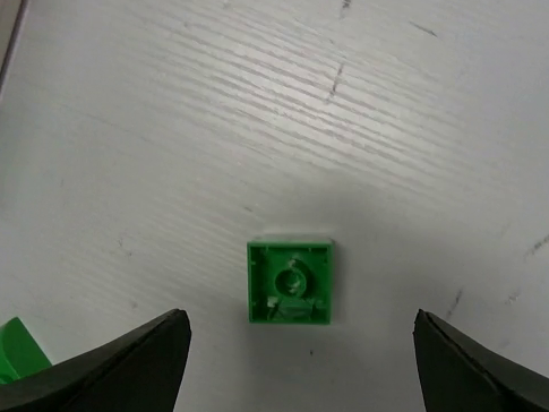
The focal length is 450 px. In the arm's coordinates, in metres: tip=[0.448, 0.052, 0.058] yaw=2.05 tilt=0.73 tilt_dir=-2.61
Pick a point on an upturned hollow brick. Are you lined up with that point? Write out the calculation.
Upturned hollow brick: pixel (288, 283)
Where the gripper would land if it went straight down: (306, 305)
Error right in the image ≈ -0.008 m
Error up in the image ≈ 0.009 m
Image right, in the arm's axes = (cos(yaw), sin(yaw)) = (cos(2.05), sin(2.05)) = (-0.461, 0.887)
Image up, in the arm's axes = (-sin(yaw), cos(yaw)) = (-0.887, -0.461)
Move = error right × image right + error up × image up = -0.008 × (-0.461, 0.887) + 0.009 × (-0.887, -0.461) = (-0.004, -0.011) m
Target = tip + move = (0.448, 0.052) + (-0.004, -0.011) = (0.444, 0.041) m
Length of the move = √((-0.004)² + (-0.011)²) = 0.012 m
Lined up (within 0.02 m)? 0.012 < 0.02, so yes
